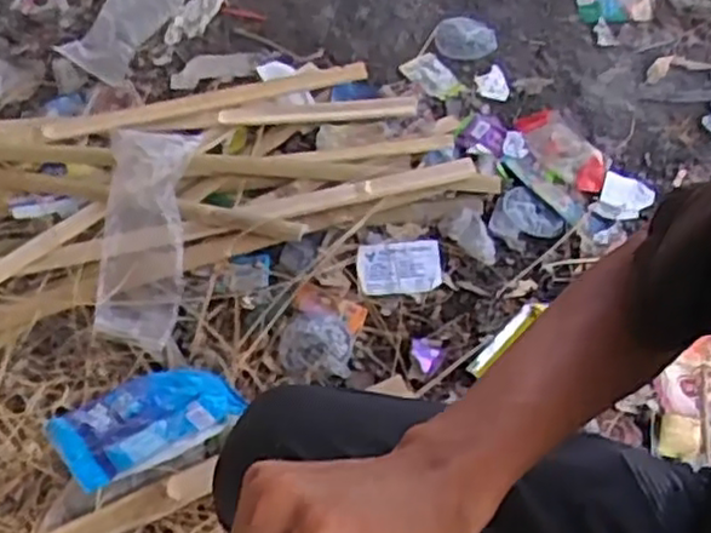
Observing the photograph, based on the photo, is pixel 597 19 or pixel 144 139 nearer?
pixel 144 139

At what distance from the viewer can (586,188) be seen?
3.710 feet

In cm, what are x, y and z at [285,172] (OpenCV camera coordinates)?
(-9.4, -12.6, 115.0)

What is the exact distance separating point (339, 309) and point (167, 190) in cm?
25.8

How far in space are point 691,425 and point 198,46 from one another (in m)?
0.872

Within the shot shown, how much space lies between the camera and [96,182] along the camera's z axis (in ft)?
3.746

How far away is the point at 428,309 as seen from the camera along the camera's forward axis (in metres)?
1.047

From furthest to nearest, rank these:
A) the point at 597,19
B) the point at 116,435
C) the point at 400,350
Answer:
the point at 597,19, the point at 400,350, the point at 116,435

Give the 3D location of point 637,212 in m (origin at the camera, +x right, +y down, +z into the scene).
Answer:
(0.366, -0.070, 1.089)

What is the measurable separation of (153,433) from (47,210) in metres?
0.377

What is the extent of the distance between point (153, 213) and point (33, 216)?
165 mm

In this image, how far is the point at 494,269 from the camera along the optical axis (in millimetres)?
1078

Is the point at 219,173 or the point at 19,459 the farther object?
the point at 219,173

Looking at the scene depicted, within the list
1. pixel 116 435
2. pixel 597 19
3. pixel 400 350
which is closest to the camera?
pixel 116 435

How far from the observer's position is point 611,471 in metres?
0.578

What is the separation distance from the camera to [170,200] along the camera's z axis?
106.6 centimetres

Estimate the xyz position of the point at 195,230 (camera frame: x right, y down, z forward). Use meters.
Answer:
(-0.201, -0.045, 1.086)

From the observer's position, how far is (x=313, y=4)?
4.251 ft

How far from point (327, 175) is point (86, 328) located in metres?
0.362

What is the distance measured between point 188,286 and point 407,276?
0.273 meters

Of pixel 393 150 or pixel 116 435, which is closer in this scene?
pixel 116 435

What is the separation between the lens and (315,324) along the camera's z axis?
104.2 centimetres

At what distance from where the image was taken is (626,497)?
564 millimetres
